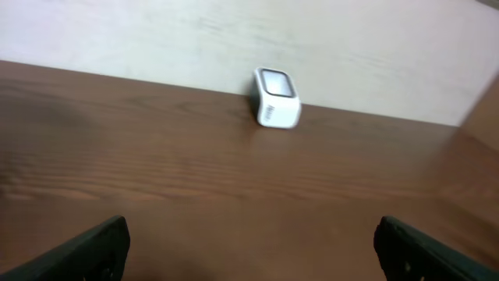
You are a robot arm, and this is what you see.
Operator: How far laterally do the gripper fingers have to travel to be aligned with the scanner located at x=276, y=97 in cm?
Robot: 4.9 centimeters to the right
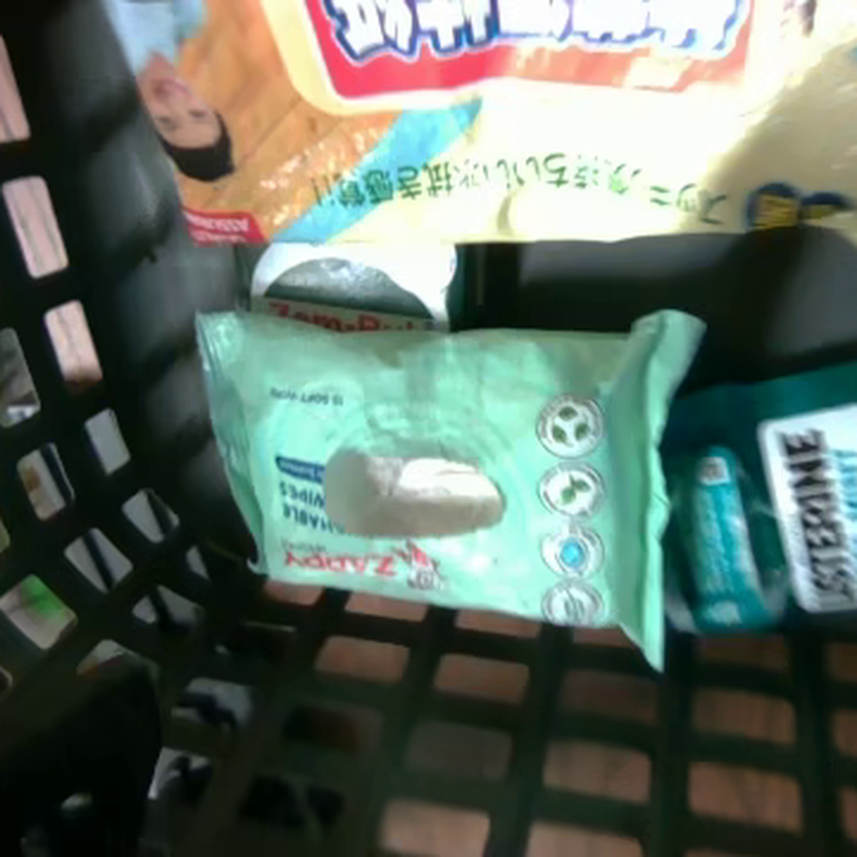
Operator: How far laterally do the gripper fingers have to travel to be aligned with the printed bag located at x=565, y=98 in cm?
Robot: 0.9 centimeters to the right
